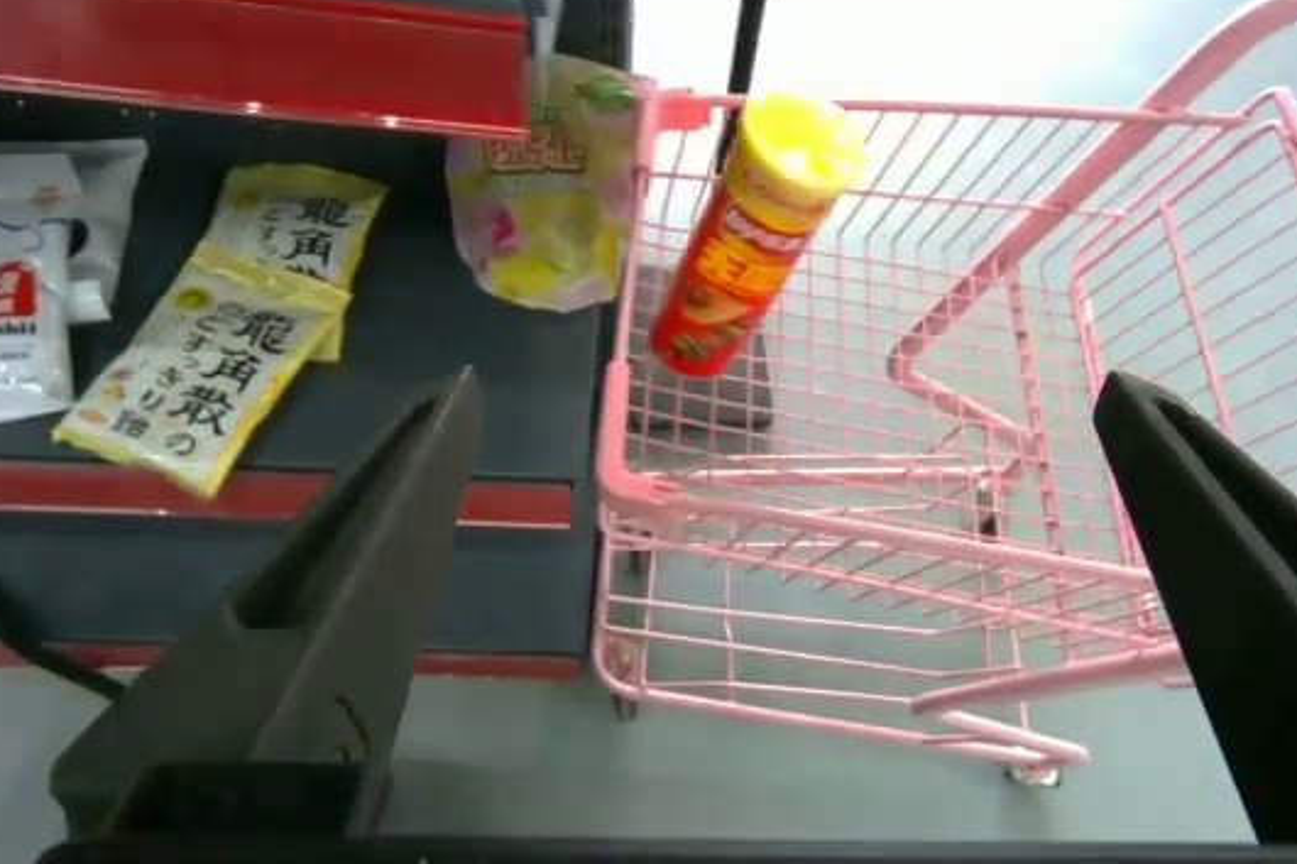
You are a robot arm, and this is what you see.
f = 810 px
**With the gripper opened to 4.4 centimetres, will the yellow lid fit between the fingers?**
No

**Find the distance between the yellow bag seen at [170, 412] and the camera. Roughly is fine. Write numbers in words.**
Fifty-nine centimetres

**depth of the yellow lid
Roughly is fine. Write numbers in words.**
Forty-one centimetres

